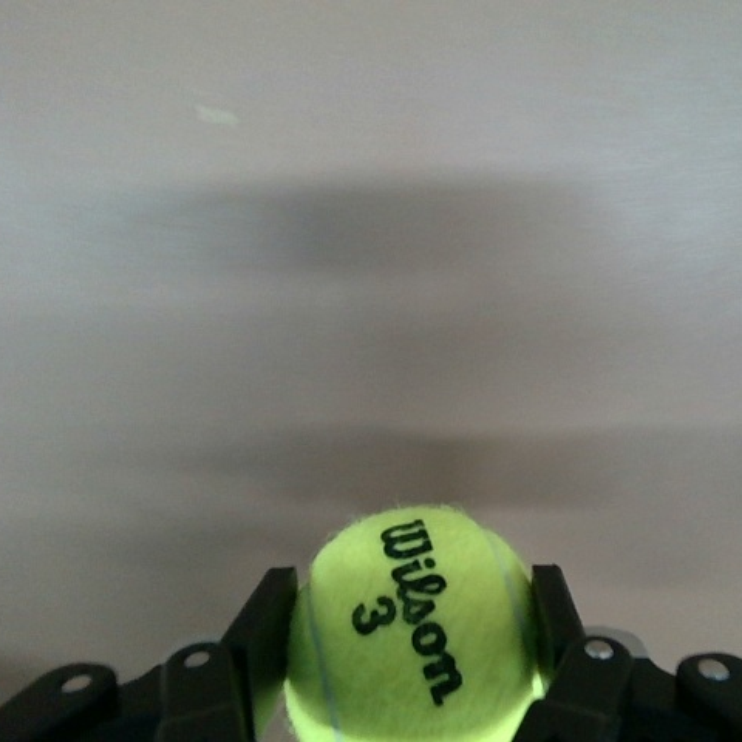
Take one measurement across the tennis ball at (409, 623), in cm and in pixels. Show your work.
Physical size: about 5.5 cm
Endpoints: (291, 623), (534, 623)
Size in pixels = 534 - 291 = 243 px
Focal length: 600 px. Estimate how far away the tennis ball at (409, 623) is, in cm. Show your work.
Distance = focal length * physical size / size in pixels = 600 * 5.5 / 243 = 13.6 cm
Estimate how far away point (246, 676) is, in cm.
11.7
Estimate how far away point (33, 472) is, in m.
0.260
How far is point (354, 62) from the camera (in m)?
0.201
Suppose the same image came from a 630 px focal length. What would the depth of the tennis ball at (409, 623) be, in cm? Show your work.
Distance = focal length * physical size / size in pixels = 630 * 5.5 / 243 = 14.3 cm
